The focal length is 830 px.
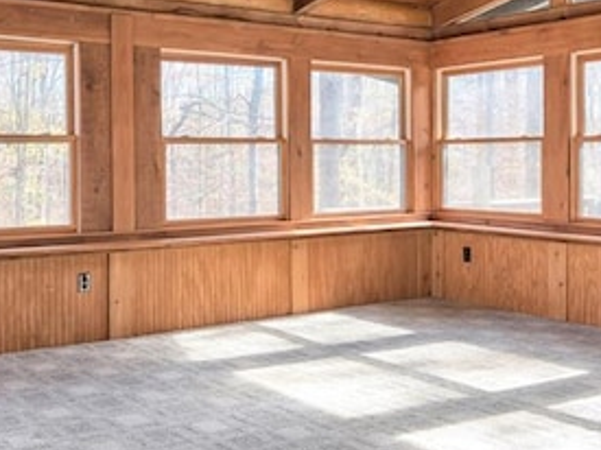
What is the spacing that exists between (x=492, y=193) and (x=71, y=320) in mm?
3790

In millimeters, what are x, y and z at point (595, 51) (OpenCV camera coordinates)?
(2262, -1343, 6451)

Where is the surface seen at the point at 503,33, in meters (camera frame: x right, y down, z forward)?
(1.71, -1.62, 7.04)

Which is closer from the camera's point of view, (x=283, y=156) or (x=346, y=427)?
(x=346, y=427)

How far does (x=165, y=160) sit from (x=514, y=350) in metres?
2.82

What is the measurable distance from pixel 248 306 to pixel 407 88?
2551mm

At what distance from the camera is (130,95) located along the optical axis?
595 cm

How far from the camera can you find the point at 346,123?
7243 mm

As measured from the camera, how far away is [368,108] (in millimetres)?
7391

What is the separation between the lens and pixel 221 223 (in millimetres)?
6508

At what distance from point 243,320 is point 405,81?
8.86 feet

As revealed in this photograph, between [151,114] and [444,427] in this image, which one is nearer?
[444,427]

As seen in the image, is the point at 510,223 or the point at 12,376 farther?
the point at 510,223

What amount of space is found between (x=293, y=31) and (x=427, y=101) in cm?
161

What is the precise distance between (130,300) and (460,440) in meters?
2.92

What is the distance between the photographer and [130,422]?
13.4ft

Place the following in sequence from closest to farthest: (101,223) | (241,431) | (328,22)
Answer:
(241,431), (101,223), (328,22)

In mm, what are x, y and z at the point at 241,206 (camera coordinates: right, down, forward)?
(-480, -153, 6650)

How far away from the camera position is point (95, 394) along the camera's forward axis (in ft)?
15.0

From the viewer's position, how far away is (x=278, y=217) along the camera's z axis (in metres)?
6.86

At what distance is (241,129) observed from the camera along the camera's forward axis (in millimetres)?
6602

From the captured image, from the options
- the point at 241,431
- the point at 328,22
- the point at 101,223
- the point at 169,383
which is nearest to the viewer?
the point at 241,431

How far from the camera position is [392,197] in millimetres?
7609
